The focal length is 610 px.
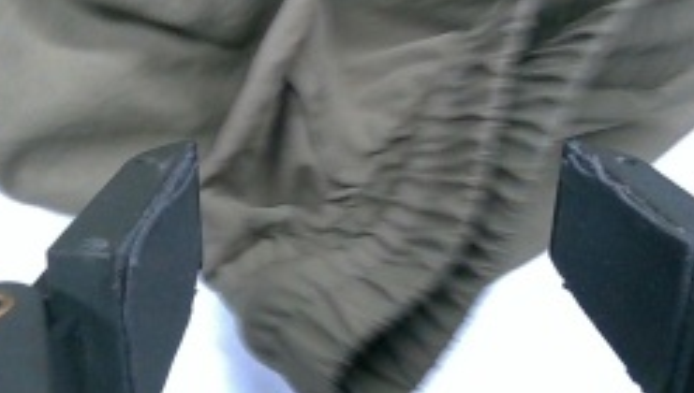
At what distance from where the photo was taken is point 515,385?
181 mm

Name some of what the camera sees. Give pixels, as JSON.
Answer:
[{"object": "gathered elastic waistband", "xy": [465, 220]}]

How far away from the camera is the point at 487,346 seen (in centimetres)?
18.3

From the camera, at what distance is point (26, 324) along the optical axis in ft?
0.21

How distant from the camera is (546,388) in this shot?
183mm

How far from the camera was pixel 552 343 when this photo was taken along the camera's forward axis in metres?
0.19

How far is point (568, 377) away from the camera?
185mm

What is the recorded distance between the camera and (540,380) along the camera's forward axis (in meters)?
0.18

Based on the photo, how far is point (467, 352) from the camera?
18.1cm
